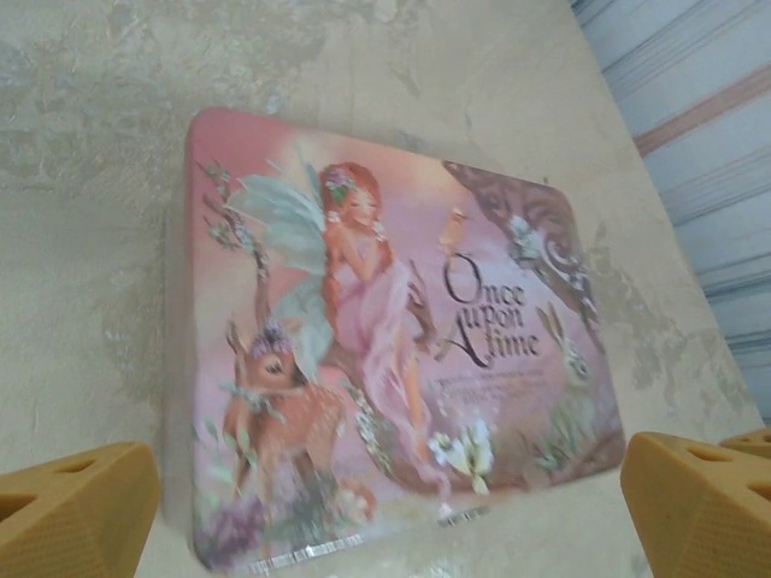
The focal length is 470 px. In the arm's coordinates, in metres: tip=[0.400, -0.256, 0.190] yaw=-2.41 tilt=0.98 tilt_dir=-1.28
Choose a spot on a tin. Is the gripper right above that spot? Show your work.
Tin: pixel (386, 337)
Going straight down, the gripper lands at: (255, 471)
Error right in the image ≈ 0.053 m
Error up in the image ≈ 0.056 m
Image right, in the arm's axes = (cos(yaw), sin(yaw)) = (cos(-2.41), sin(-2.41)) = (-0.744, -0.668)
Image up, in the arm's axes = (-sin(yaw), cos(yaw)) = (0.668, -0.744)
Move = error right × image right + error up × image up = 0.053 × (-0.744, -0.668) + 0.056 × (0.668, -0.744) = (-0.002, -0.077) m
New position = tip + move = (0.400, -0.256) + (-0.002, -0.077) = (0.398, -0.333) m
Distance to move = √((-0.002)² + (-0.077)²) = 0.077 m
Lined up (within 0.02 m)? 0.077 ≥ 0.02, so no
